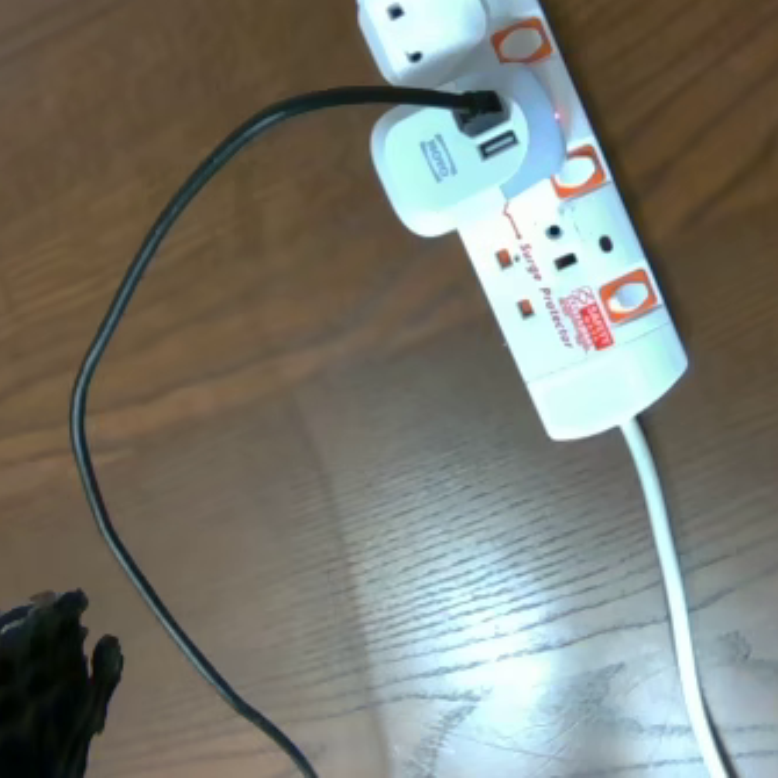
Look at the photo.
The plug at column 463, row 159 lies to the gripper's right.
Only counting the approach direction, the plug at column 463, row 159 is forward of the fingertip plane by 20.8 cm.
